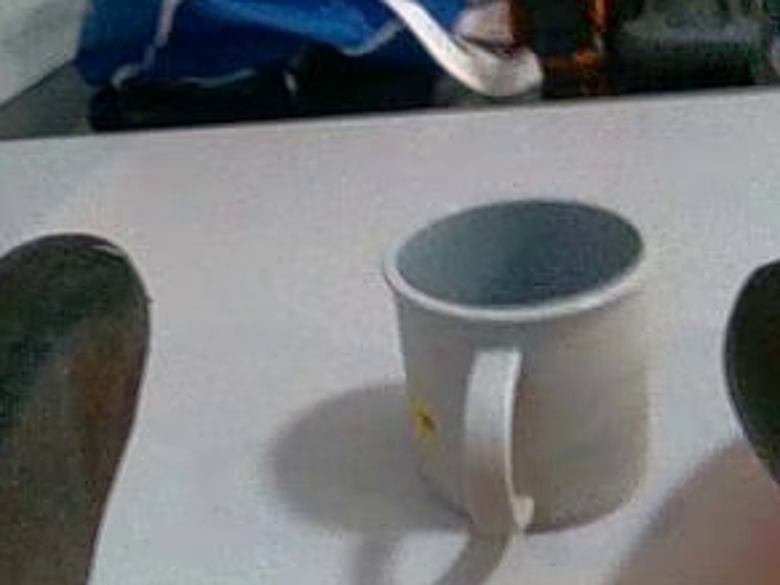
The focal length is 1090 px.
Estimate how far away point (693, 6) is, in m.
0.755
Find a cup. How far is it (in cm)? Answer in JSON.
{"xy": [538, 391], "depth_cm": 30.0}
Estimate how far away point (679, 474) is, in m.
0.340
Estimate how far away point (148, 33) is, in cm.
82.1
